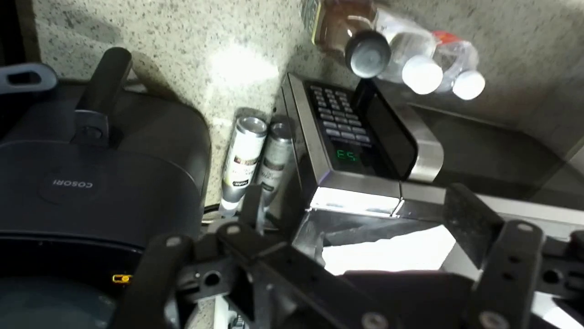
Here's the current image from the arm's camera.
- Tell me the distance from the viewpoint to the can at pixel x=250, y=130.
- The can at pixel x=250, y=130 sits about 54 centimetres away.
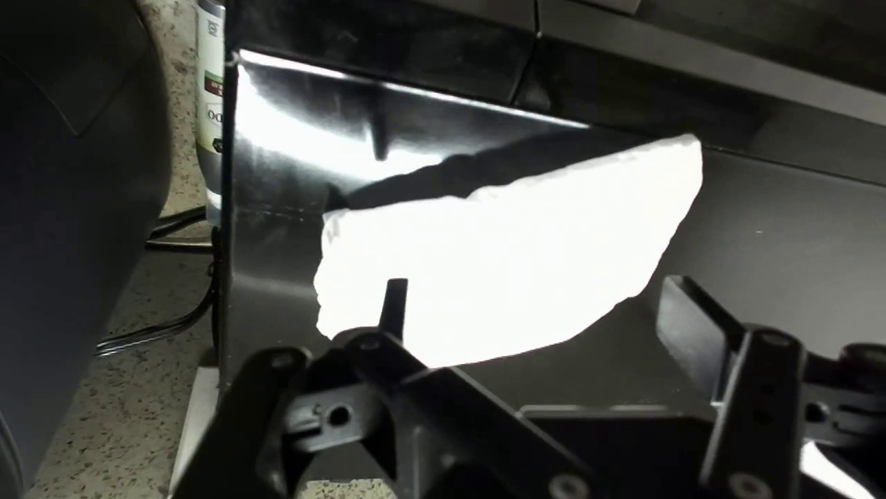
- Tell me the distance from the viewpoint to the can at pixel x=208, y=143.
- The can at pixel x=208, y=143 sits about 42 centimetres away.
